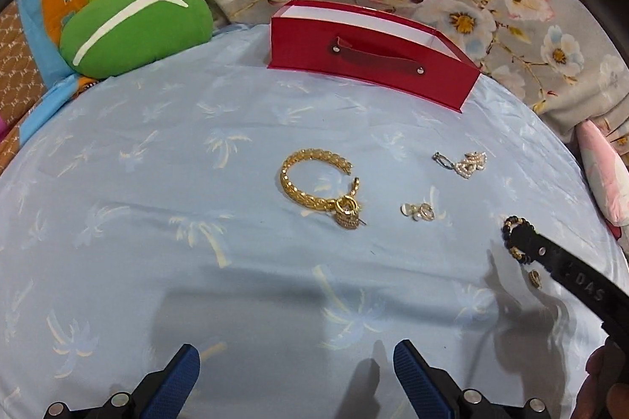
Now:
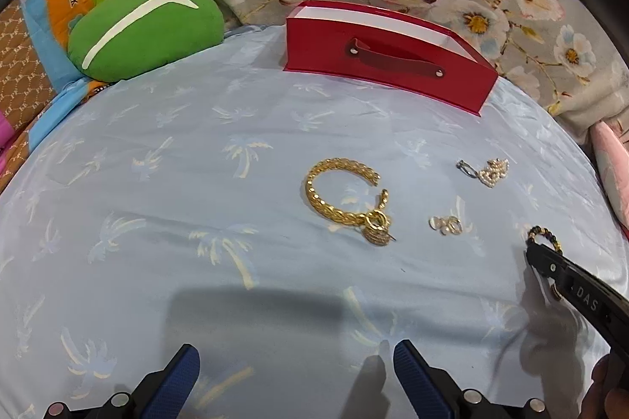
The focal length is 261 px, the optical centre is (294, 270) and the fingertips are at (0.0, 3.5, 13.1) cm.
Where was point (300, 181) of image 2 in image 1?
[275, 170]
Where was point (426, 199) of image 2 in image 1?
[399, 188]
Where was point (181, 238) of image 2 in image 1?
[163, 224]
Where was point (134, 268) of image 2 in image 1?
[118, 252]
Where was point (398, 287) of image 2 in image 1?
[367, 267]
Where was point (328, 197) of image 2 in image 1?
[301, 185]
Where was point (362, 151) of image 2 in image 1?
[338, 143]
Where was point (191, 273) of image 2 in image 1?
[171, 255]
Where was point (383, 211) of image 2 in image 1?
[354, 197]
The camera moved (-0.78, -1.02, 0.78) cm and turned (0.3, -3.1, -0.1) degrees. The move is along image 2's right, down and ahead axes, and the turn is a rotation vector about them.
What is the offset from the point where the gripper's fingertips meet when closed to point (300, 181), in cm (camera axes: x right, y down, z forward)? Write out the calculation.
Match in image 1: (275, 170)
Lens distortion: small
Corrected for the turn = (275, 170) rotated by (-0.3, 3.1, 0.1) degrees = (289, 172)
Disparity in x = 289 - 300 = -11 px
Pixels from centre = 289 - 294 = -5 px
Depth = (focal length * move right - pixels from centre * move ahead) / disparity = (261 * (-0.78) - (-5) * 0.78) / (-11) = (-203.58 - (-3.9)) / (-11) = -199.68 / (-11) = 18.2 cm
Right of the camera ≈ 0.4 cm
Down from the camera ≈ -6.4 cm
Offset = (right, down, depth) - fingertips = (0.4, -6.4, 18.2) - (0.0, 3.5, 13.1) = (0.4, -9.9, 5.1) cm
If I closed now, would that point be between the fingertips? no
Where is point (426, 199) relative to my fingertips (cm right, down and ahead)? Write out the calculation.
Match in image 1: (399, 188)
Lens distortion: large, but it has little effect on this depth
Corrected for the turn = (399, 188) rotated by (-0.3, 3.1, 0.1) degrees = (416, 188)
Disparity in y = 188 - 199 = -11 px
Pixels from centre = 188 - 270 = -82 px
Depth = (focal length * move down - pixels from centre * move ahead) / disparity = (261 * (-1.02) - (-82) * 0.78) / (-11) = (-266.22 - (-63.96)) / (-11) = -202.26 / (-11) = 18.4 cm
Right of the camera ≈ 10.5 cm
Down from the camera ≈ -5.6 cm
Offset = (right, down, depth) - fingertips = (10.5, -5.6, 18.4) - (0.0, 3.5, 13.1) = (10.5, -9.1, 5.3) cm
If I closed now, would that point be between the fingertips? no
